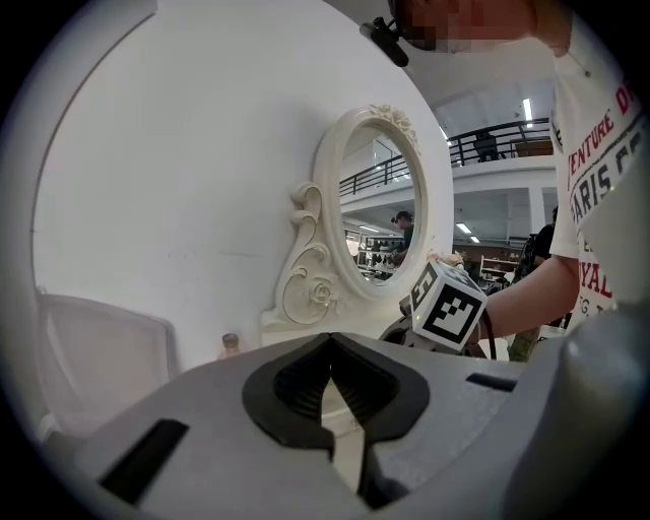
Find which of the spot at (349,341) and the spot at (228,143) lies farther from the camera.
the spot at (228,143)
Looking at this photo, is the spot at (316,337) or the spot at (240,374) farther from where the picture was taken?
the spot at (316,337)
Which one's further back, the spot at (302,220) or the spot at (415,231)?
the spot at (415,231)
